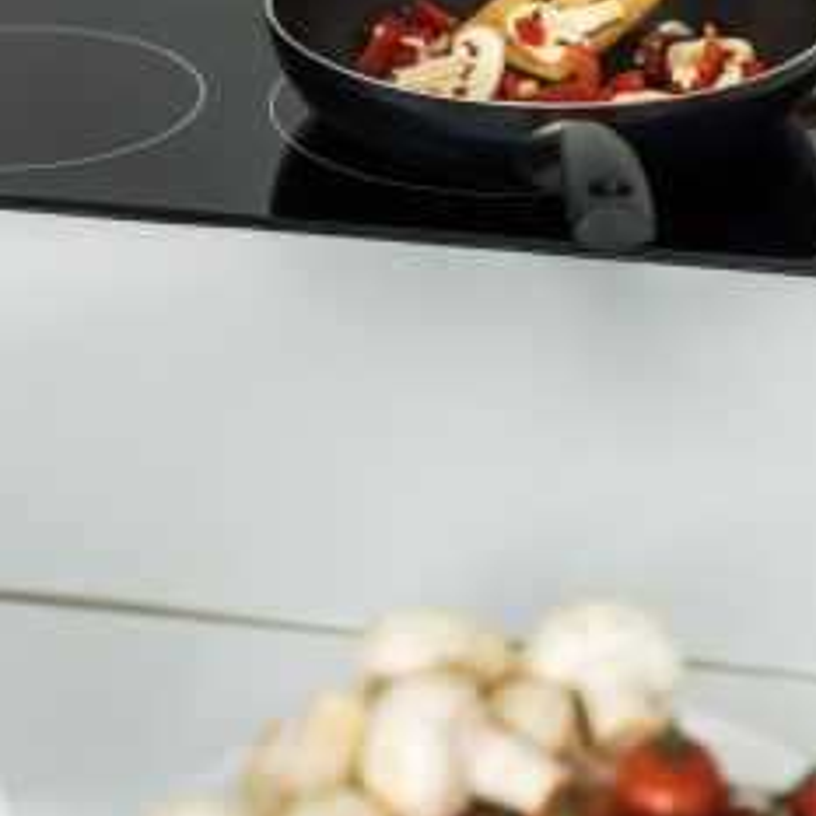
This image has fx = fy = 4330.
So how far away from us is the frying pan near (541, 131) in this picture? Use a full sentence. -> Relative to the camera, the frying pan near (541, 131) sits at a depth of 166.1 cm.
